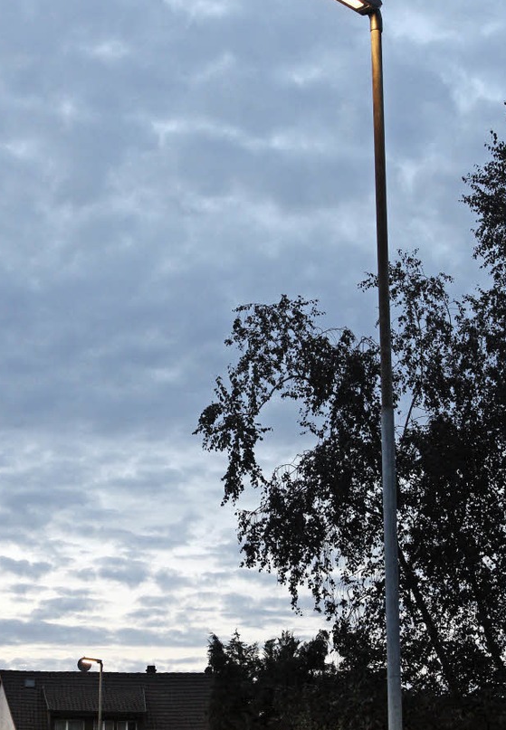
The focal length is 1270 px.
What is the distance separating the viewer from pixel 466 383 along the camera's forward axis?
94.7 ft

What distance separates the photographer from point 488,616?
2810cm

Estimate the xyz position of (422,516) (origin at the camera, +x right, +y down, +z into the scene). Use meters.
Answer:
(3.78, 3.38, 28.28)

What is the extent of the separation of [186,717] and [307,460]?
4478cm

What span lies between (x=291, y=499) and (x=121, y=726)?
143 ft

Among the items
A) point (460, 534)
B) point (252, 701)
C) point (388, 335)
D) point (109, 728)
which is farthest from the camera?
point (109, 728)

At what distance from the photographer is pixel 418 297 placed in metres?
30.2

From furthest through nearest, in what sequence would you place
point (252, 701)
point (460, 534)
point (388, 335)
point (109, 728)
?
1. point (109, 728)
2. point (252, 701)
3. point (460, 534)
4. point (388, 335)

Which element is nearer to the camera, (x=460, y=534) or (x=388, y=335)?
(x=388, y=335)

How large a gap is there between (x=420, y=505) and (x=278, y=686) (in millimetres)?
8444

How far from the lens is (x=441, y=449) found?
2785 cm

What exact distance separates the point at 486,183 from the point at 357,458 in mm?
7687

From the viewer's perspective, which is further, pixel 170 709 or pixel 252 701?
pixel 170 709

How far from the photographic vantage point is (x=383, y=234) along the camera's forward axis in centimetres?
1462

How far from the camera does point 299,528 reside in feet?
93.5

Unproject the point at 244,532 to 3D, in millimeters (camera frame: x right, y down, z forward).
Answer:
(-189, 3883, 29356)

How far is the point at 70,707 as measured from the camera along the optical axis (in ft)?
222

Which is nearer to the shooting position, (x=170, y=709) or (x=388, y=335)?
(x=388, y=335)

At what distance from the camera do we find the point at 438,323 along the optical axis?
97.4ft

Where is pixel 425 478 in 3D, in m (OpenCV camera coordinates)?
(3.81, 2.52, 27.93)

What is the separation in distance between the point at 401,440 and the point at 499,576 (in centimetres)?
369

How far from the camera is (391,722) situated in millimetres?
13124

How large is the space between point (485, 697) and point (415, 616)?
2256mm
